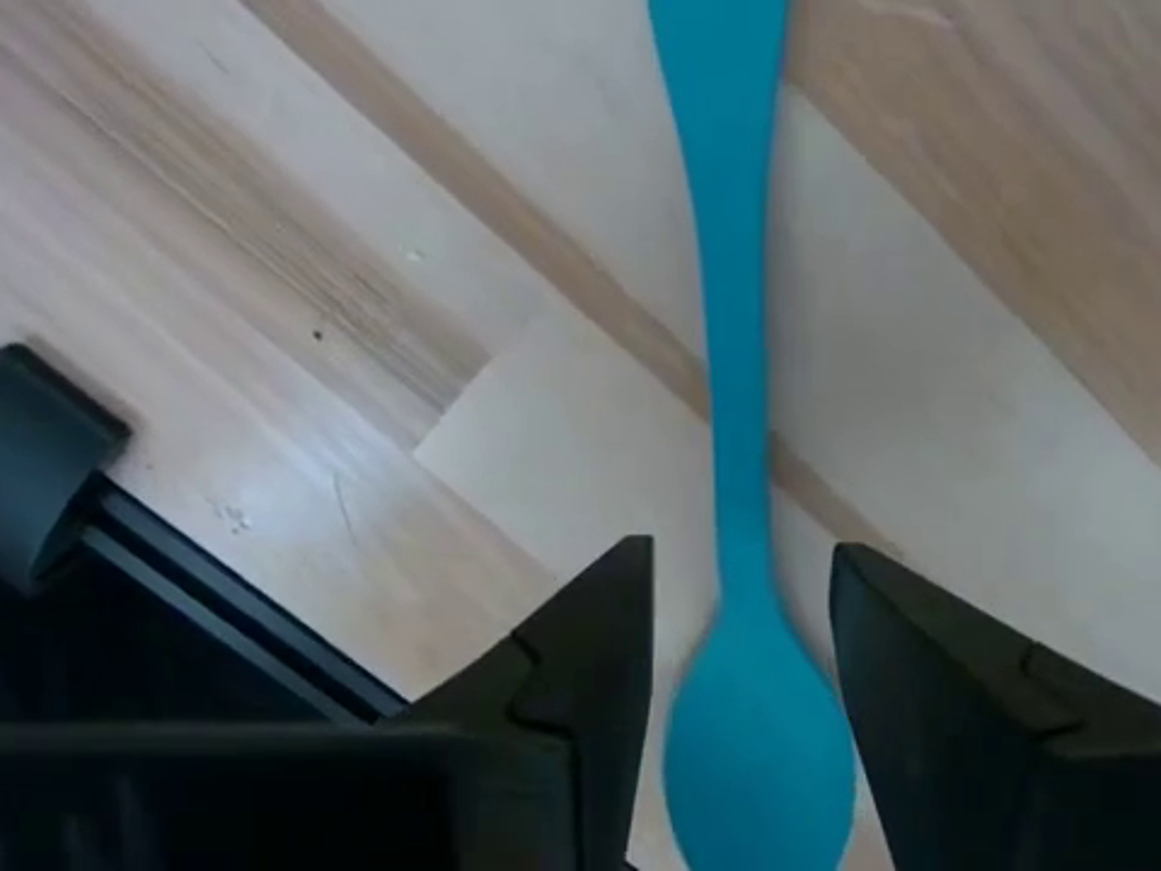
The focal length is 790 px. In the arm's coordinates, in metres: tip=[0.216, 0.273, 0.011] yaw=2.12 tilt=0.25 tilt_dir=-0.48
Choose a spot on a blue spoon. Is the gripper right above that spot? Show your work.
Blue spoon: pixel (760, 760)
Going straight down, the gripper lands at: (763, 504)
Gap right in the picture ≈ 0.003 m
Gap up in the picture ≈ -0.057 m
Picture right, in the arm's axes = (cos(yaw), sin(yaw)) = (cos(2.12), sin(2.12)) = (-0.522, 0.853)
Picture up, in the arm's axes = (-sin(yaw), cos(yaw)) = (-0.853, -0.522)
Move = gap right × picture right + gap up × picture up = 0.003 × (-0.522, 0.853) + (-0.057) × (-0.853, -0.522) = (0.047, 0.032) m
Goal = tip + move = (0.216, 0.273) + (0.047, 0.032) = (0.263, 0.305) m
Length of the move = √(0.047² + 0.032²) = 0.057 m
Lined up (within 0.02 m)? 0.057 ≥ 0.02, so no
